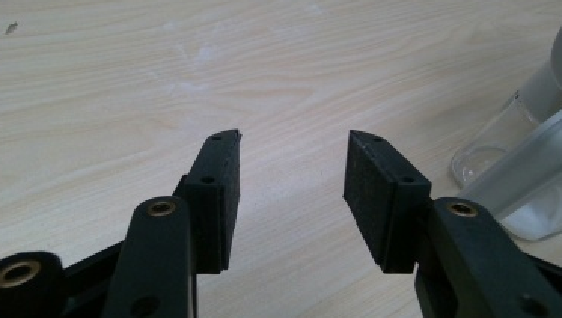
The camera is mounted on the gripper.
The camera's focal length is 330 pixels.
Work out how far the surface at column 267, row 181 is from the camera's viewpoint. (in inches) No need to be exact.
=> Somewhere near 8in.
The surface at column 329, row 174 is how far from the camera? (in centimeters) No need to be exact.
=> Roughly 21cm.
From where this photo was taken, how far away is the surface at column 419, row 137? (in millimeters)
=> The surface at column 419, row 137 sits about 246mm away.
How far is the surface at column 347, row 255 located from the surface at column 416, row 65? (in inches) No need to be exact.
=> approx 8in
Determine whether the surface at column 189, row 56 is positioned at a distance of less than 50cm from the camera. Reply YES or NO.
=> YES.
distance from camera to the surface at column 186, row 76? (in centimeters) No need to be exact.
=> Somewhere near 24cm.
